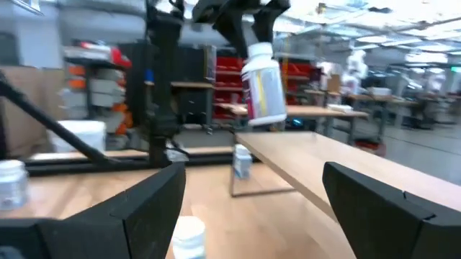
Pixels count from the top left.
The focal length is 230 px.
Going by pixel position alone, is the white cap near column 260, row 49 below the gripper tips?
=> Nope.
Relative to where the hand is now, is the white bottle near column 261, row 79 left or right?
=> To reach the white bottle near column 261, row 79, the hand has to go right.
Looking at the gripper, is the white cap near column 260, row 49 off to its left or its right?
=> From the hand's current position, the white cap near column 260, row 49 is to the right.
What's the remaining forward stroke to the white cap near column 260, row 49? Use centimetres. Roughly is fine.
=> Looking down the gripper's axis, the fingertips are behind the white cap near column 260, row 49 by 31 centimetres.
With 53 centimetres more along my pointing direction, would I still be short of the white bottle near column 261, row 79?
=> nope
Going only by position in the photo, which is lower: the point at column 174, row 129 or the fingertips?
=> The fingertips are lower in the photo.
